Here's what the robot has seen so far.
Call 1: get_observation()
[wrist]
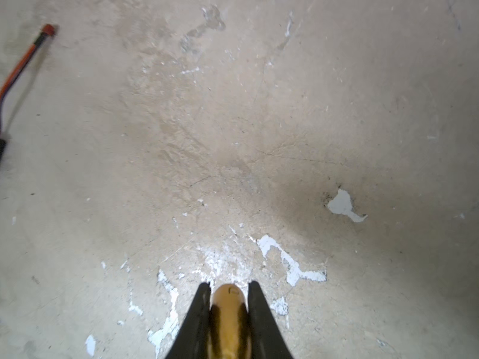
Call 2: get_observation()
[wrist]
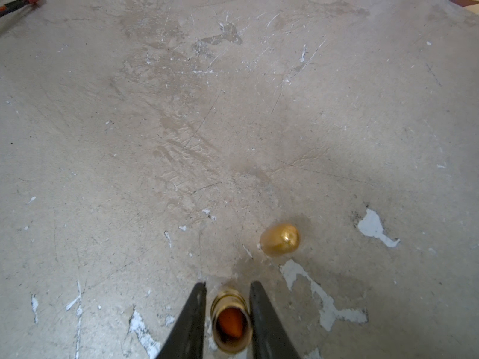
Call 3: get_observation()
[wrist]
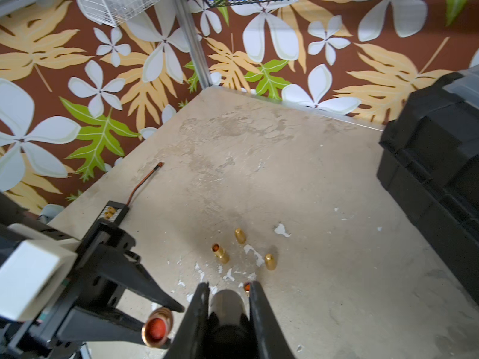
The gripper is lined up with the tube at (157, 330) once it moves 46 mm to the left and 53 mm down.
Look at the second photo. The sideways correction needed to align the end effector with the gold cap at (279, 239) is 30 mm to the right.
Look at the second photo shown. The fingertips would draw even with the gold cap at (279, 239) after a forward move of 27 mm.
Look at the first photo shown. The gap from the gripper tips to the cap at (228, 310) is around 18 mm.
